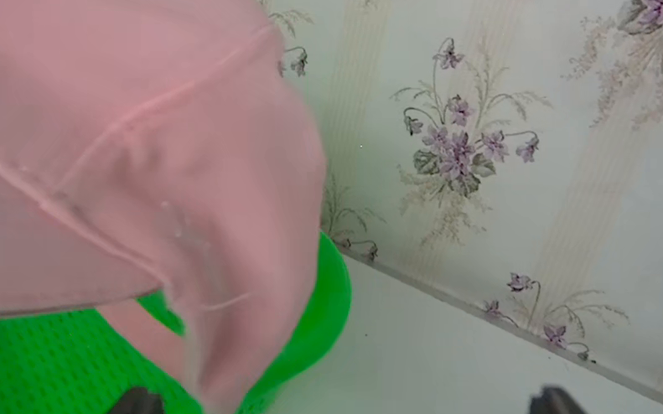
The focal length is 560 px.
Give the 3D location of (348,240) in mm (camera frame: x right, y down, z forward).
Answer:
(17, 26, 569)

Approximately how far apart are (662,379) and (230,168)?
1.597 feet

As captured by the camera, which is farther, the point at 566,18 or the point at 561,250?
the point at 561,250

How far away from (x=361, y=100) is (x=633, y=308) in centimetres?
27.8

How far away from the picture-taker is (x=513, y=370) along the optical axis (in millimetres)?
474

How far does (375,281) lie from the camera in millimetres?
519

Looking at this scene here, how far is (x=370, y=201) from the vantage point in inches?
21.31

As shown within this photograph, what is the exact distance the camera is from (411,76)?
471 mm

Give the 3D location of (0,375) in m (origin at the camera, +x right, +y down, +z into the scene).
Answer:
(-0.213, 0.097, 0.389)

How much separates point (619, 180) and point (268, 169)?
1.225 ft

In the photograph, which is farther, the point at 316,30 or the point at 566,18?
the point at 316,30

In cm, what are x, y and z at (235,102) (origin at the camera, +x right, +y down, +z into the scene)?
(-2.6, -2.7, 15.3)

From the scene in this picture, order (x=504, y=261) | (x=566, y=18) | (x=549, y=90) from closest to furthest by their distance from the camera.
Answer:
(x=566, y=18)
(x=549, y=90)
(x=504, y=261)

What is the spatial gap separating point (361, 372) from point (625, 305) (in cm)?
22.9

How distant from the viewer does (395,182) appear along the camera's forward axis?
523 millimetres

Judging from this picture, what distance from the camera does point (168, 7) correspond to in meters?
0.145

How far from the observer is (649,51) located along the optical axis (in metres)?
0.395

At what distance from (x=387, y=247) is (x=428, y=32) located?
0.657 feet

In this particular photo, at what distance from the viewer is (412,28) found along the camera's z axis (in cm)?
45.2

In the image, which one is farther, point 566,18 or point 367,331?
point 367,331

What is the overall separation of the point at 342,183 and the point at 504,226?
0.151m

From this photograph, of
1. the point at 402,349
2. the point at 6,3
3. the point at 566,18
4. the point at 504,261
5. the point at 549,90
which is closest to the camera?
the point at 6,3

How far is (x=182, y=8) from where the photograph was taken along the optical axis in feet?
0.482
